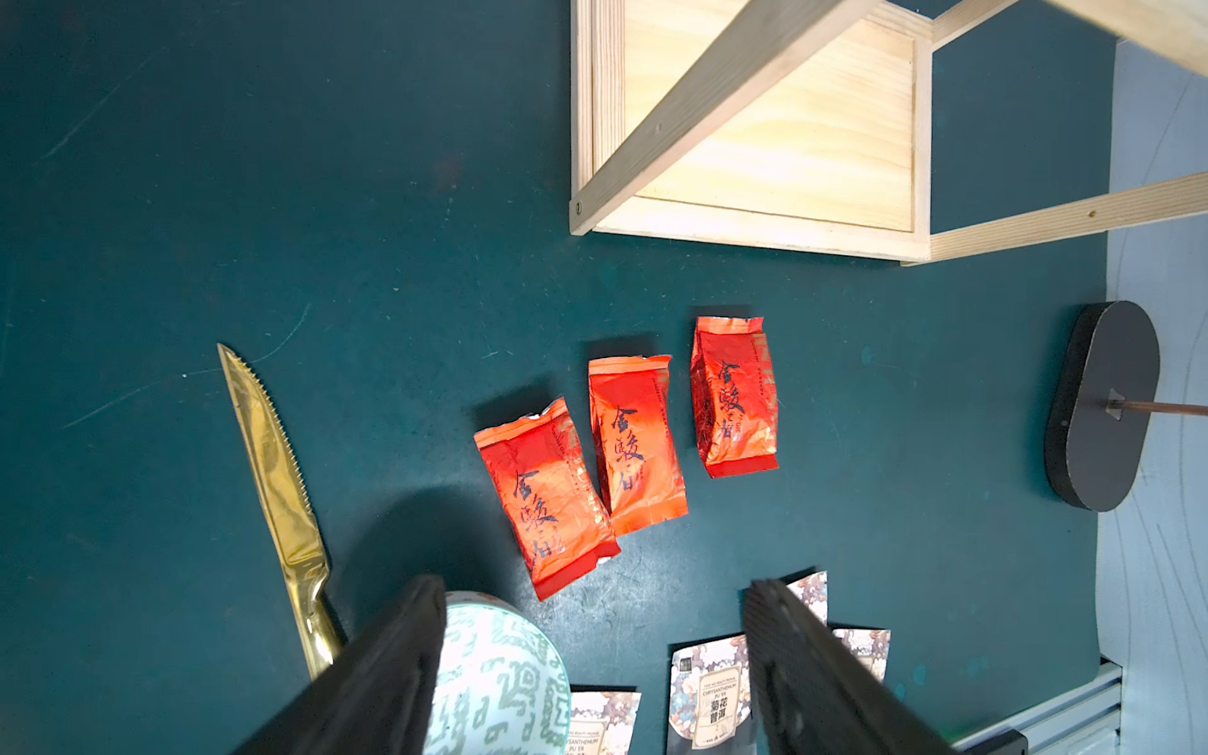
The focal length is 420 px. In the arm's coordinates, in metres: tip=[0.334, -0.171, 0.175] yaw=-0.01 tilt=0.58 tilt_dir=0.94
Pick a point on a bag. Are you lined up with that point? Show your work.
Bag: at (736, 410)
Going straight down, the gripper lands at: (501, 463)
Gap right in the picture ≈ 0.151 m
Gap up in the picture ≈ 0.022 m
Picture right, in the arm's axes = (cos(yaw), sin(yaw)) = (cos(-0.01), sin(-0.01)) = (1.000, -0.010)
Picture up, in the arm's axes = (-sin(yaw), cos(yaw)) = (0.010, 1.000)
Move = gap right * picture right + gap up * picture up = 0.151 * (1.000, -0.010) + 0.022 * (0.010, 1.000) = (0.151, 0.020) m
New position = tip + move = (0.334, -0.171) + (0.151, 0.020) = (0.485, -0.151) m
Length of the move = sqrt(0.151^2 + 0.020^2) = 0.152 m
Lined up (within 0.02 m)? 0.152 >= 0.02, so no
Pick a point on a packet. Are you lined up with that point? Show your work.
Packet: at (530, 449)
Going straight down, the gripper lands at: (501, 463)
Gap right in the picture ≈ 0.015 m
Gap up in the picture ≈ 0.006 m
Picture right, in the arm's axes = (cos(yaw), sin(yaw)) = (cos(-0.01), sin(-0.01)) = (1.000, -0.010)
Picture up, in the arm's axes = (-sin(yaw), cos(yaw)) = (0.010, 1.000)
Move = gap right * picture right + gap up * picture up = 0.015 * (1.000, -0.010) + 0.006 * (0.010, 1.000) = (0.015, 0.006) m
New position = tip + move = (0.334, -0.171) + (0.015, 0.006) = (0.349, -0.165) m
Length of the move = sqrt(0.015^2 + 0.006^2) = 0.016 m
Lined up (within 0.02 m)? 0.016 < 0.02, so yes
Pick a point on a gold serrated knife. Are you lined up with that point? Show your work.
Gold serrated knife: at (270, 454)
Going straight down, the gripper lands at: (501, 463)
Gap right in the picture ≈ -0.111 m
Gap up in the picture ≈ 0.009 m
Picture right, in the arm's axes = (cos(yaw), sin(yaw)) = (cos(-0.01), sin(-0.01)) = (1.000, -0.010)
Picture up, in the arm's axes = (-sin(yaw), cos(yaw)) = (0.010, 1.000)
Move = gap right * picture right + gap up * picture up = -0.111 * (1.000, -0.010) + 0.009 * (0.010, 1.000) = (-0.111, 0.010) m
New position = tip + move = (0.334, -0.171) + (-0.111, 0.010) = (0.223, -0.161) m
Length of the move = sqrt((-0.111)^2 + 0.010^2) = 0.111 m
Lined up (within 0.02 m)? 0.111 >= 0.02, so no
